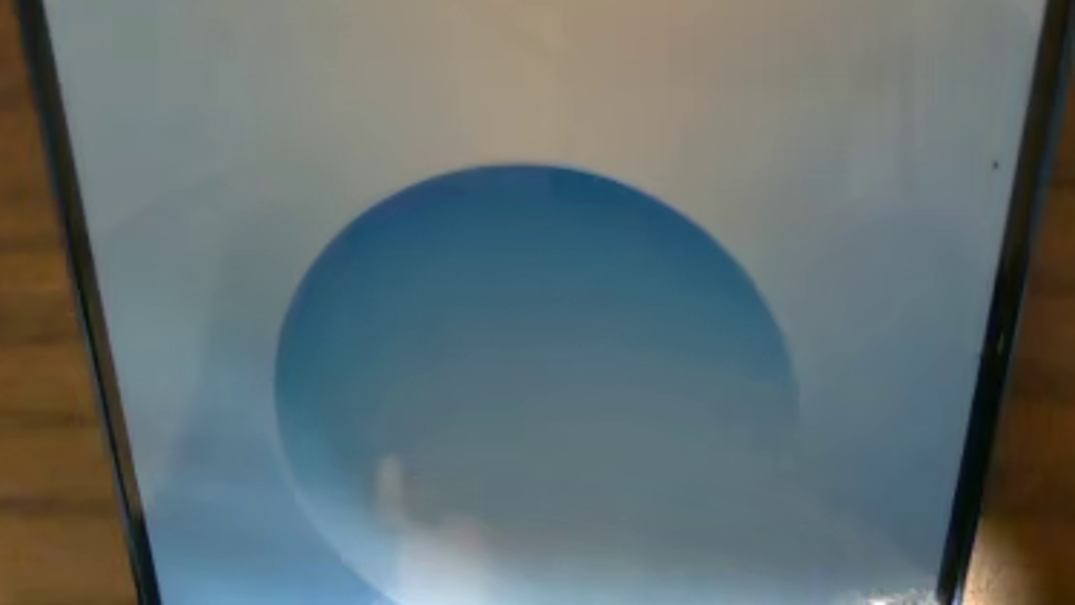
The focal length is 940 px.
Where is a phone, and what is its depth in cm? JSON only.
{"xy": [548, 116], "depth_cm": 6.8}
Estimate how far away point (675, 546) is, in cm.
8.4
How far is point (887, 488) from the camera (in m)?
0.08
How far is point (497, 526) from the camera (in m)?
0.08
